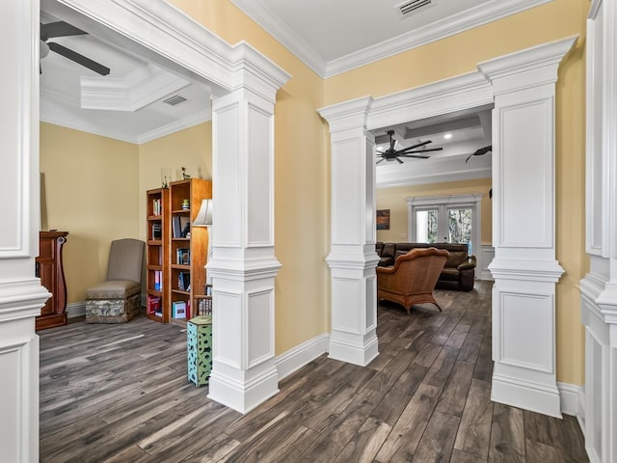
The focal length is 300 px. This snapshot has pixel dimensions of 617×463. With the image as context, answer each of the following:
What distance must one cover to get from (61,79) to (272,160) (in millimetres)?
3189

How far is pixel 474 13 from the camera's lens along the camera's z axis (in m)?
2.32

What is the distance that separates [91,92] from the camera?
381 centimetres

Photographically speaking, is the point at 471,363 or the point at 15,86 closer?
the point at 15,86

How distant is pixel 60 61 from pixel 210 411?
3.82m

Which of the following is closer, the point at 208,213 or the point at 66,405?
the point at 66,405

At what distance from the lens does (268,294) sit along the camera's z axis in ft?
7.43

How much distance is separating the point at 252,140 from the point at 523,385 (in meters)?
2.57

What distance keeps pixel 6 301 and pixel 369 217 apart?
2.59m

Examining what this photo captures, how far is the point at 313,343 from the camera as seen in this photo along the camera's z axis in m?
2.88

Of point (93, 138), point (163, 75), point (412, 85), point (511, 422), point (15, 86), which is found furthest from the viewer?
point (93, 138)

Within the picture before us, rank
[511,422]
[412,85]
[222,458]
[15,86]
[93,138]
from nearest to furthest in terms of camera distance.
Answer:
[15,86] → [222,458] → [511,422] → [412,85] → [93,138]

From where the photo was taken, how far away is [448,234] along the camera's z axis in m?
8.62

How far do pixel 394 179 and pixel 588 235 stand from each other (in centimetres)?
752

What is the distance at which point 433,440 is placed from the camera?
1761 millimetres

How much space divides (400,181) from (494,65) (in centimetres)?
700

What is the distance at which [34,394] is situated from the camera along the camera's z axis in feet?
3.82

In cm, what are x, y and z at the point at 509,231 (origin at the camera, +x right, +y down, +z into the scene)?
(142, 0, 210)

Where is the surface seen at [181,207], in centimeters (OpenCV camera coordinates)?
(-183, -34, 429)

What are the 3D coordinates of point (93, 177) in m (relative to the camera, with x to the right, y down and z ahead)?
(-3.24, -0.82, 4.46)

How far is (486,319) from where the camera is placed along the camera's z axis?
421 cm

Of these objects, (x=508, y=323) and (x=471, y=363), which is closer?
(x=508, y=323)

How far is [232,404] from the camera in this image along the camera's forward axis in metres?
2.07
